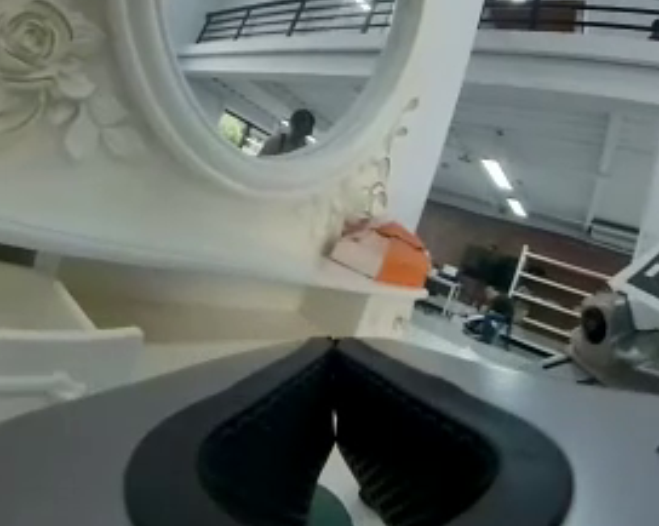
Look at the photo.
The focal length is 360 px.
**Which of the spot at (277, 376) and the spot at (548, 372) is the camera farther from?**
The spot at (548, 372).

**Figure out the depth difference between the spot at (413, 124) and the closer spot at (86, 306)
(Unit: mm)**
339mm.

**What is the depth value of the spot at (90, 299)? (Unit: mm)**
317mm.

